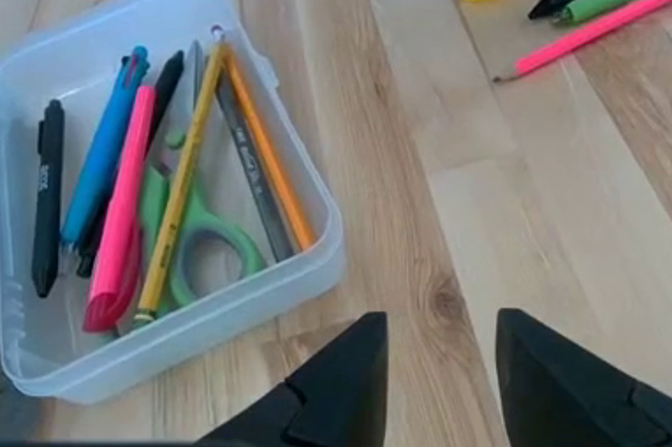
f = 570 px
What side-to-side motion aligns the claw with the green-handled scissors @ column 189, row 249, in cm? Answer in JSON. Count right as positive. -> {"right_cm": -9.9}
